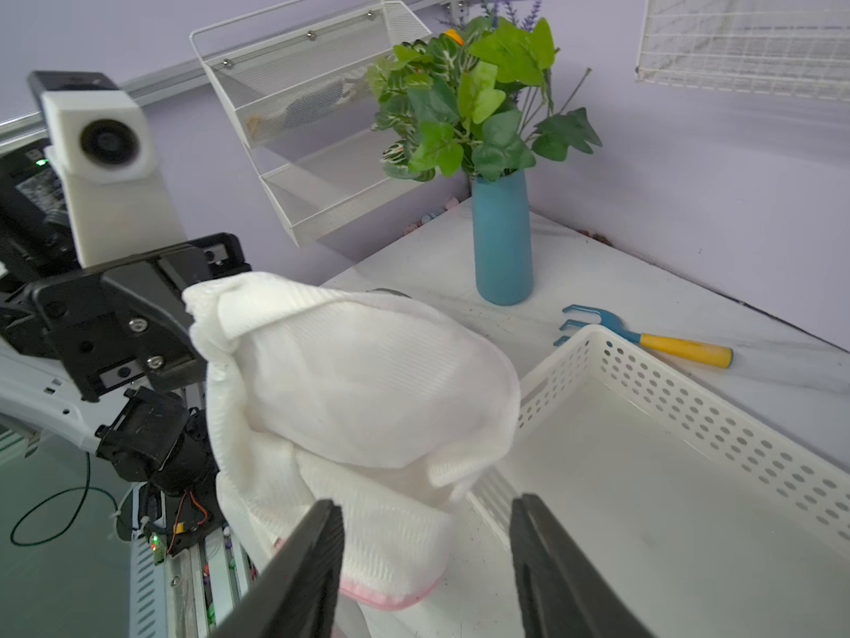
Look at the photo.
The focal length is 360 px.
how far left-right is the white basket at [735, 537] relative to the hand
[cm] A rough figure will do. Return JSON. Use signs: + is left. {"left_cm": -30}
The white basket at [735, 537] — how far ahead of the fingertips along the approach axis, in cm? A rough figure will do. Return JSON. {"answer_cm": 16}
